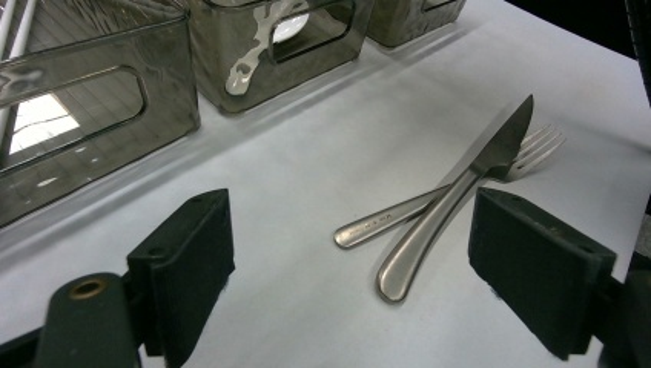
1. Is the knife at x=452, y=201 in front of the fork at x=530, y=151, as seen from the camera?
Yes.
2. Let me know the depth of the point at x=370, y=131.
About 25.1 centimeters.
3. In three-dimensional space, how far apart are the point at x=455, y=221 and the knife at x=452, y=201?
About 1.3 centimeters.
